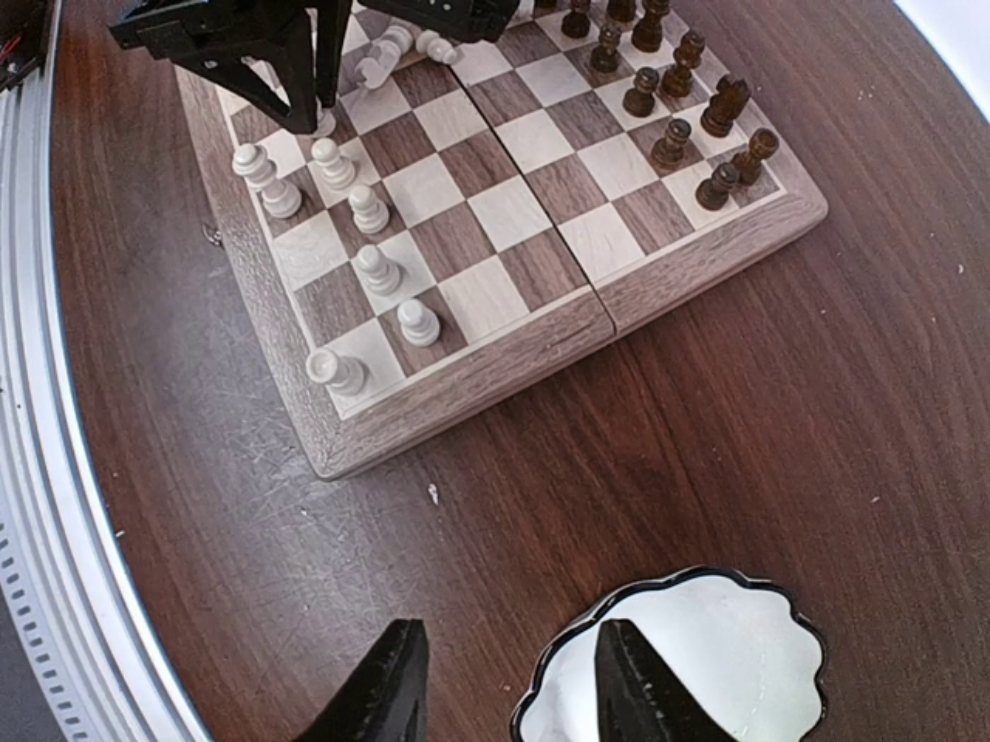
* **Wrist image vertical direction from the tool axis for the white scalloped bowl near 704,665:** down
* **L/R of the white scalloped bowl near 704,665 w.r.t. gripper:** right
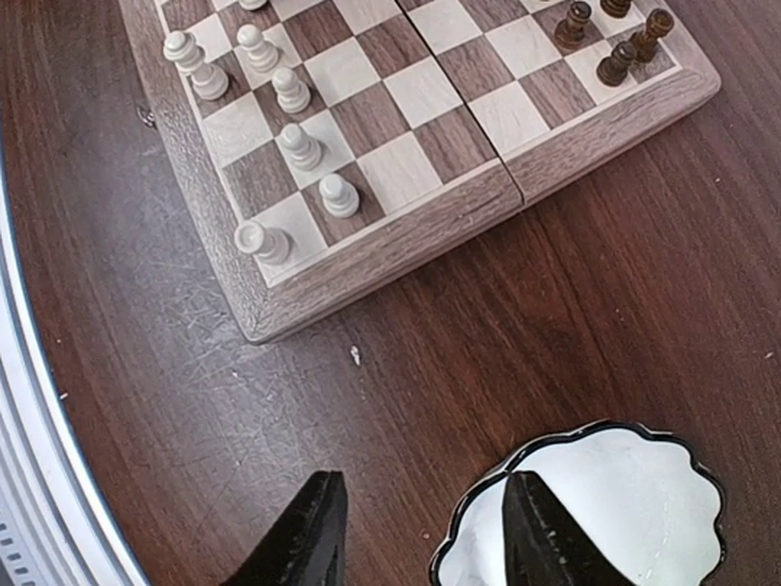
* **Wrist image vertical direction from the tool axis for the white scalloped bowl near 612,514:** down
* **L/R of the white scalloped bowl near 612,514 w.r.t. gripper:** right
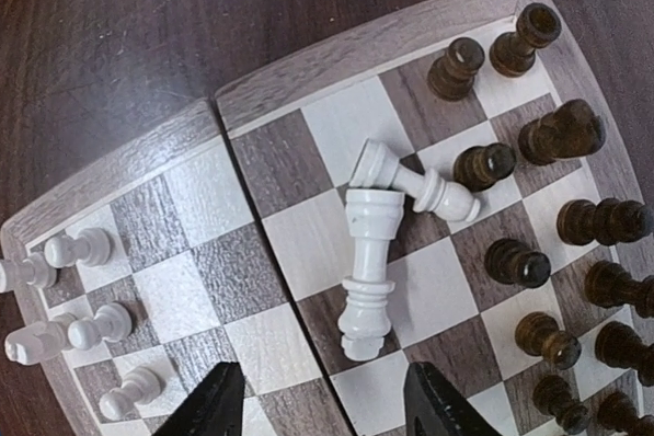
* **Wrist image vertical direction from the tool axis for the checkered wooden board near 290,78:** up
* **L/R of the checkered wooden board near 290,78 w.r.t. gripper:** left
